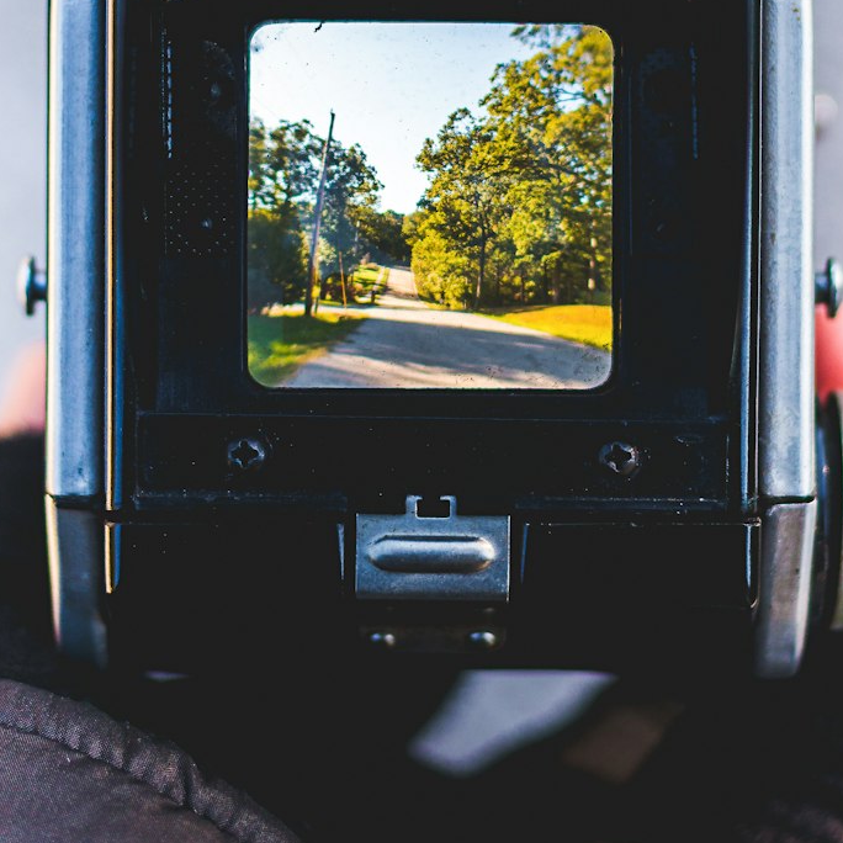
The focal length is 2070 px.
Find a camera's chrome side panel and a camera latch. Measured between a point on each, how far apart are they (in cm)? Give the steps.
Camera's chrome side panel: at (788, 291), depth ≈ 22.6 cm
Camera latch: at (433, 555), depth ≈ 22.8 cm
Offset in the image plane ≈ 4.8 cm
Depth offset = 22.8 − 22.6 = 0.2 cm
Straight-line distance = √(offset in the image plane² + depth offset²) = √(4.8² + 0.2²) = 4.8 cm
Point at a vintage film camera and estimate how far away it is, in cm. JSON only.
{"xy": [452, 291], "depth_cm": 22.9}
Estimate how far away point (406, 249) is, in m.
0.229
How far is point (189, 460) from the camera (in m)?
0.229
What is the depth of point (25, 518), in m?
0.289
